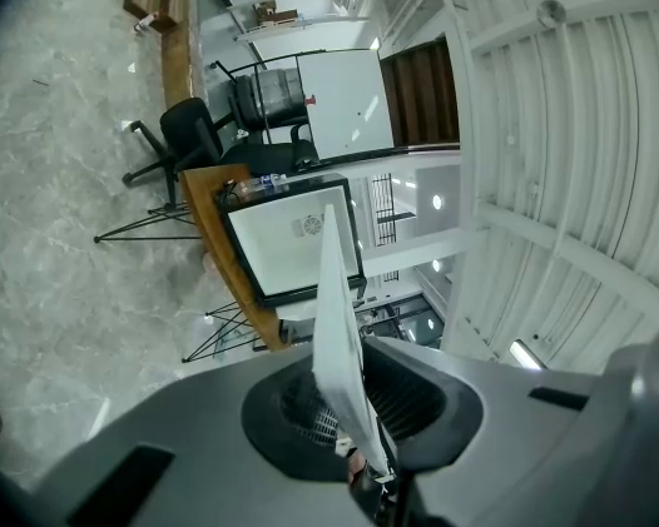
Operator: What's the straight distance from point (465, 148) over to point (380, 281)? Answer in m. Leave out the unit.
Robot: 3.21
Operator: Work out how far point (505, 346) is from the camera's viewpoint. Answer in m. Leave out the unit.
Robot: 1.70
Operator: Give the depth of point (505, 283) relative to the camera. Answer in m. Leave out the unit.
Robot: 1.59
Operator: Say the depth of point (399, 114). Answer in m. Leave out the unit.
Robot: 1.85
